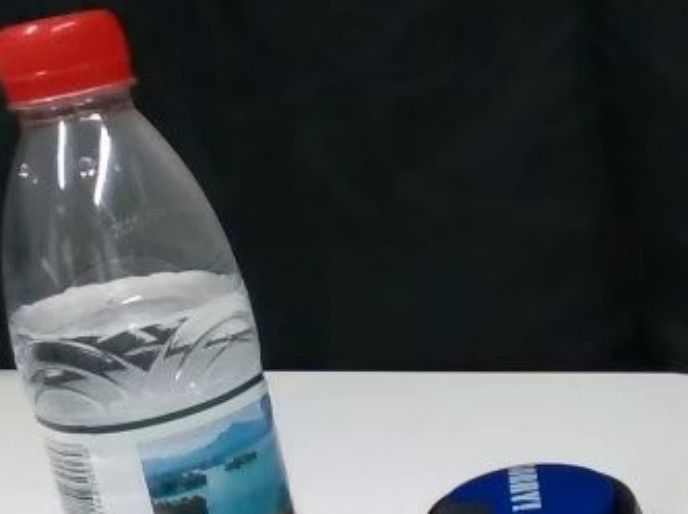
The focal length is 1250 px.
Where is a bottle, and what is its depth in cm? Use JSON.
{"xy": [127, 300], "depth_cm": 31.1}
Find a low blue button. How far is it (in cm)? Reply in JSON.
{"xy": [548, 506], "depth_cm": 44.3}
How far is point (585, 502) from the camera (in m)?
0.447
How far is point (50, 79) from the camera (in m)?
0.309
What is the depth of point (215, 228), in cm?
33.5
